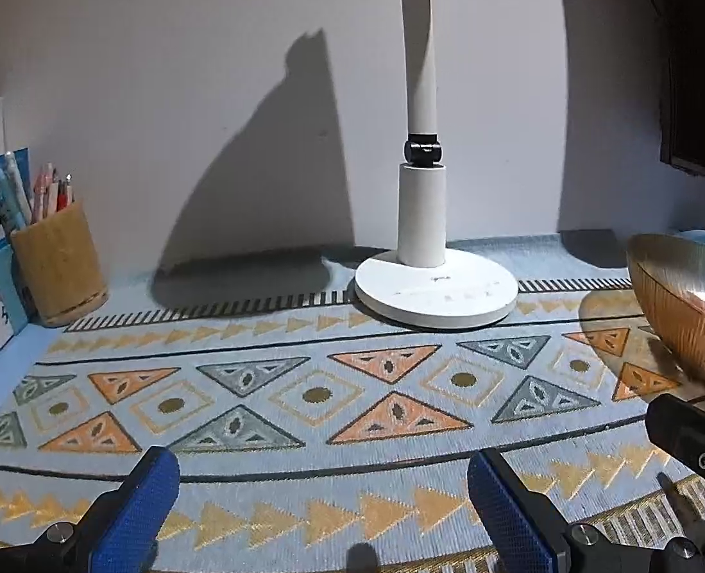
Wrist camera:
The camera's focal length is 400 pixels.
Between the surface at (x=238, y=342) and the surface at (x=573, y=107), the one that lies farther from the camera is the surface at (x=573, y=107).
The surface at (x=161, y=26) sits 0.330 meters from the camera.
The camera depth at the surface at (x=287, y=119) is 0.396 meters.
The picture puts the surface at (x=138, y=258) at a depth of 0.435 meters.
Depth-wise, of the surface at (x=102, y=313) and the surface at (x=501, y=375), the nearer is the surface at (x=501, y=375).
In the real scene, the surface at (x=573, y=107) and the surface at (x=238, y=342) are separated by 0.478 meters, point to point.
